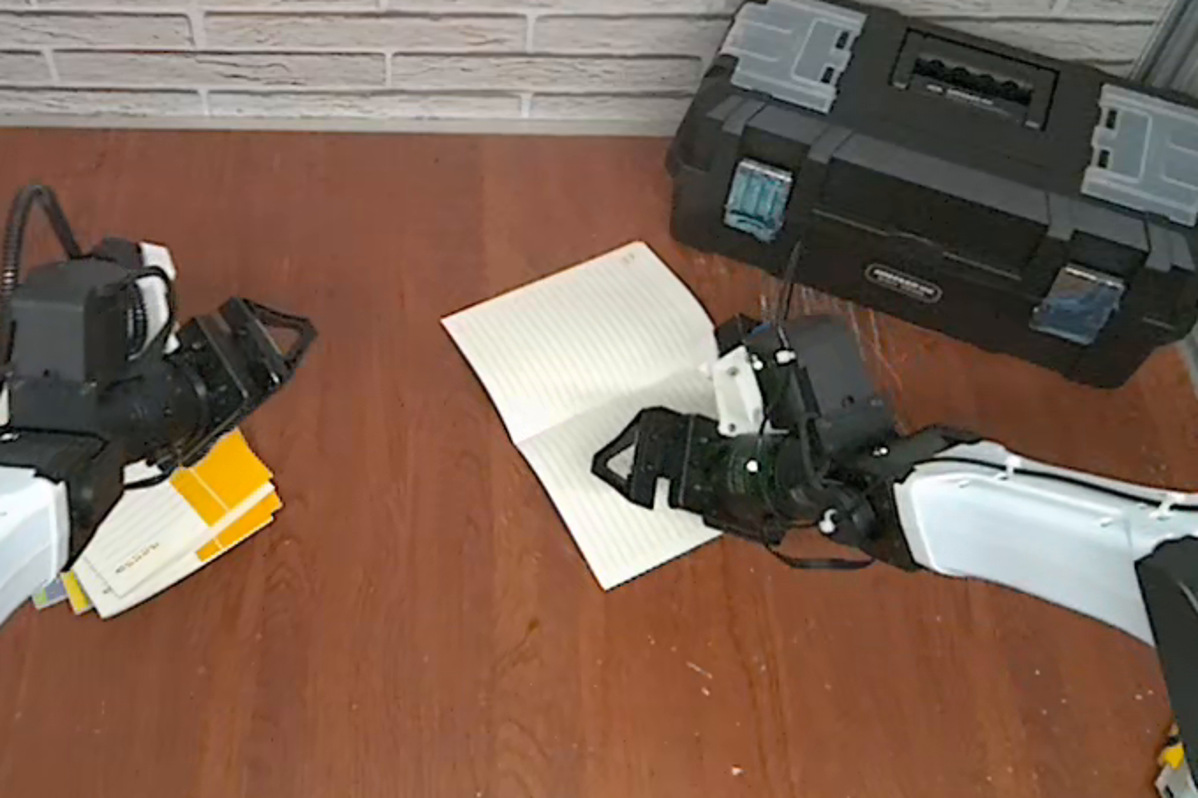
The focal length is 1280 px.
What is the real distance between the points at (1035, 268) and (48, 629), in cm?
77.3
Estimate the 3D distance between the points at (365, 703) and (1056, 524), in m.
0.491
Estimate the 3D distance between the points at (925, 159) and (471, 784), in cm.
56.5
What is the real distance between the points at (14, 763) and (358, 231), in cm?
51.2
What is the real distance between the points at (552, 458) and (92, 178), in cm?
51.8
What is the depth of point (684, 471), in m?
0.835
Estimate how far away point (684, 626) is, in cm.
92.0
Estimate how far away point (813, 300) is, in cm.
110.7
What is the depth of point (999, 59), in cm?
104.2
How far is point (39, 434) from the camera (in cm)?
70.1
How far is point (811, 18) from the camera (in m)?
1.071
